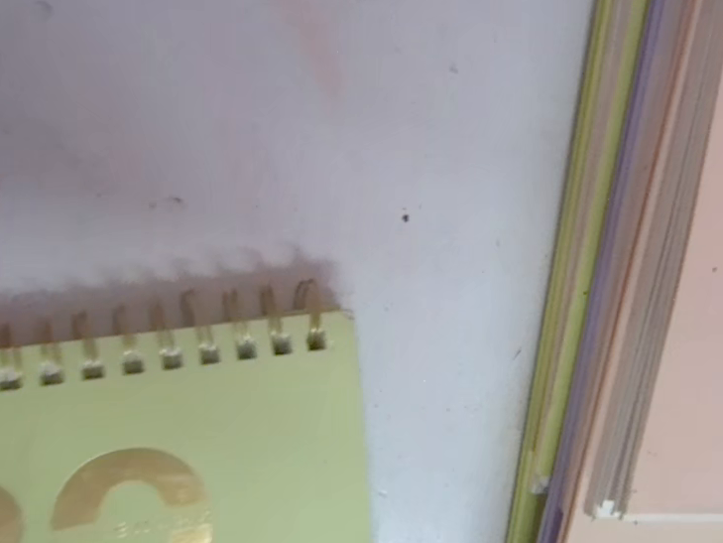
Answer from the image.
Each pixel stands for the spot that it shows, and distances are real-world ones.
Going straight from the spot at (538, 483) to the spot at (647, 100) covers 10.3 cm.
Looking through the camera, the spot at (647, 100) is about 17.4 cm away.
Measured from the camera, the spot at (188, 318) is 16.8 cm away.
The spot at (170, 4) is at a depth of 16.1 cm.
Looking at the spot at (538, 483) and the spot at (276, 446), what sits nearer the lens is the spot at (276, 446).
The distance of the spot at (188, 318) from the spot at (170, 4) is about 6.7 cm.
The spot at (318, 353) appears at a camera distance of 16.5 cm.
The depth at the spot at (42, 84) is 15.5 cm.
